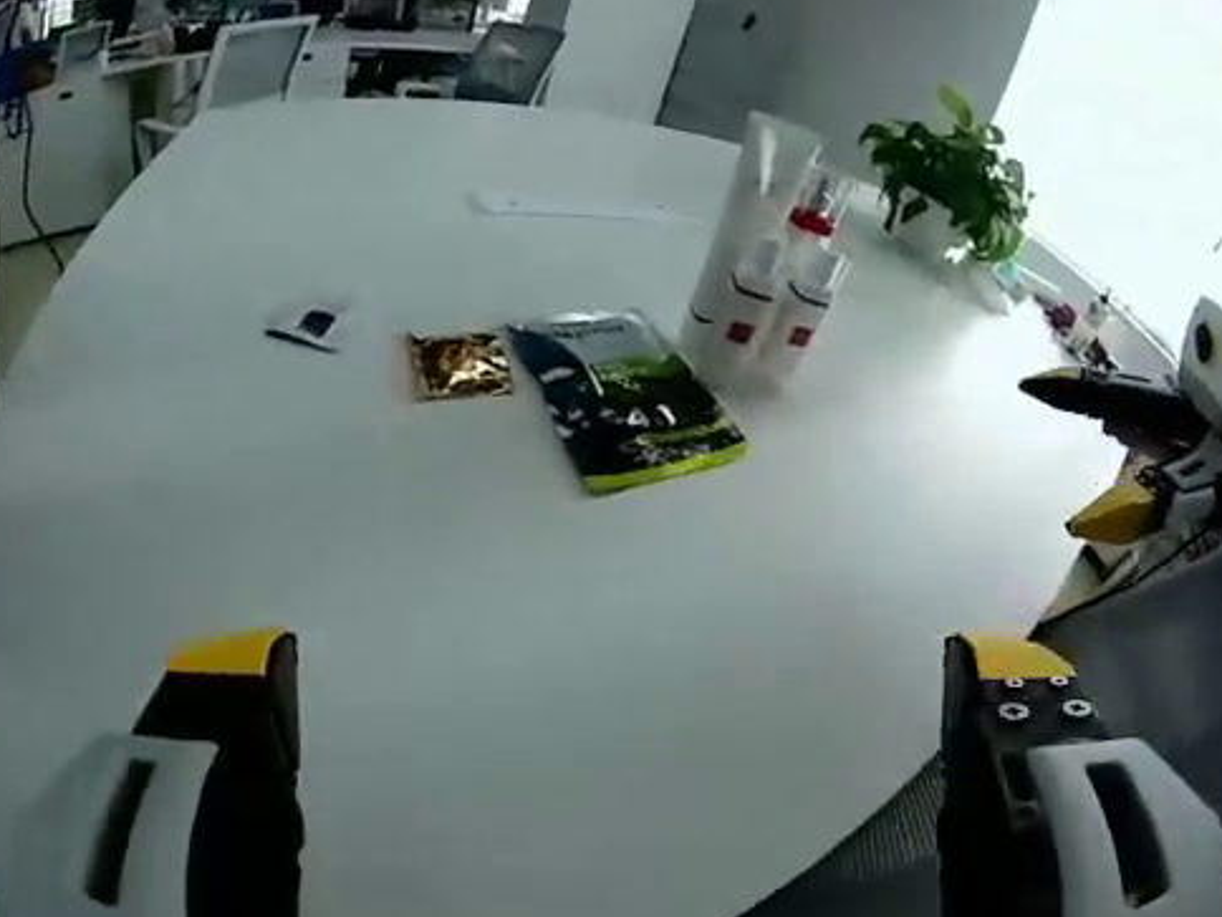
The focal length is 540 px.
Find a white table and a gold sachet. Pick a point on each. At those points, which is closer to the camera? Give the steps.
White table: at (438, 632), depth ≈ 19.7 cm
Gold sachet: at (460, 365), depth ≈ 32.6 cm
Comparison: 19.7 < 32.6
Closer to the camera: white table
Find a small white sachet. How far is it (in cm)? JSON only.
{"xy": [314, 324], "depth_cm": 31.4}
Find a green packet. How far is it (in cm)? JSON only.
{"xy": [627, 400], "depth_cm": 33.9}
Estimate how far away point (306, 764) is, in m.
0.137
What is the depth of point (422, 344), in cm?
32.9
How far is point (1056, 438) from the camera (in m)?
0.523
